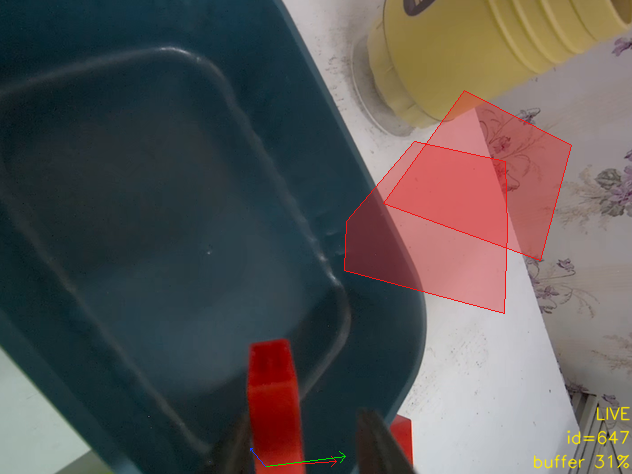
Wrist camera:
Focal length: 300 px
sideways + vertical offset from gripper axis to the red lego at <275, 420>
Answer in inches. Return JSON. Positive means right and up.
{"right_in": -0.3, "up_in": 0.2}
